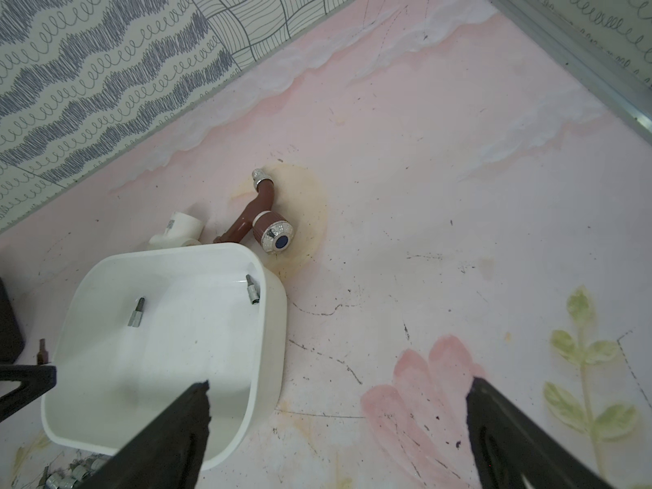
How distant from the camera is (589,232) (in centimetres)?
21.6

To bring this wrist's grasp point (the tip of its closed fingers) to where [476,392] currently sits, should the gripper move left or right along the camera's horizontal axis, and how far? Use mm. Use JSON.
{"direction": "right", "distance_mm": 45}

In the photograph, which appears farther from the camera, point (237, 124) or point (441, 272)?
point (237, 124)

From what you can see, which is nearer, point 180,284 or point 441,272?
point 441,272

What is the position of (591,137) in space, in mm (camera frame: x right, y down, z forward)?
(240, -90, 236)

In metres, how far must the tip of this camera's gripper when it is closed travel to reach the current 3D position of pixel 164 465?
0.05

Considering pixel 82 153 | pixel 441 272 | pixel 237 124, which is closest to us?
pixel 441 272

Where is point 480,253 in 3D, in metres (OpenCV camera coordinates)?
(0.138, 0.007, 0.241)

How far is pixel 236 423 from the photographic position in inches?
10.33

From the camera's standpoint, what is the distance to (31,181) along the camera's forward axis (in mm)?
515

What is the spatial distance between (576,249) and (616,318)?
2.07 inches

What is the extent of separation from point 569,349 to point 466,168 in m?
0.17

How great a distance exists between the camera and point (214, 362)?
29.6 cm

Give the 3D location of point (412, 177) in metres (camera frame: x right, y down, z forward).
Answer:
(0.092, -0.066, 0.285)

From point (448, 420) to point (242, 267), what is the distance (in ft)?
0.76

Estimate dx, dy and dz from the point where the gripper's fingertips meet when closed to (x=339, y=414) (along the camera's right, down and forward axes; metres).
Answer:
(0.008, 0.090, 0.146)

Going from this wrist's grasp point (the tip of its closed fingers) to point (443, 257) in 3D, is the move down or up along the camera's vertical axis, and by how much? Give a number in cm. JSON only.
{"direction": "up", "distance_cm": 3.7}

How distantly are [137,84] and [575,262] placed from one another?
1.980 feet

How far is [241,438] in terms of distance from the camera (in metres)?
0.20

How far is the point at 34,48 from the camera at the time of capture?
14.49 inches

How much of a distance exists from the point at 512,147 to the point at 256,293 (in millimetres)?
294

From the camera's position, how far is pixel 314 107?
1.198ft

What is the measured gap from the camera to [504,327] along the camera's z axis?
0.715 ft

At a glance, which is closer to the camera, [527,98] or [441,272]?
[441,272]

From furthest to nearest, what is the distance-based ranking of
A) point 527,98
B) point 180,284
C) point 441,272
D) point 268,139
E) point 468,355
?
point 268,139
point 180,284
point 527,98
point 441,272
point 468,355

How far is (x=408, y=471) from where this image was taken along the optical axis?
21.2 centimetres

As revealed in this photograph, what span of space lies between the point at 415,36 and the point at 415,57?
0.03 meters
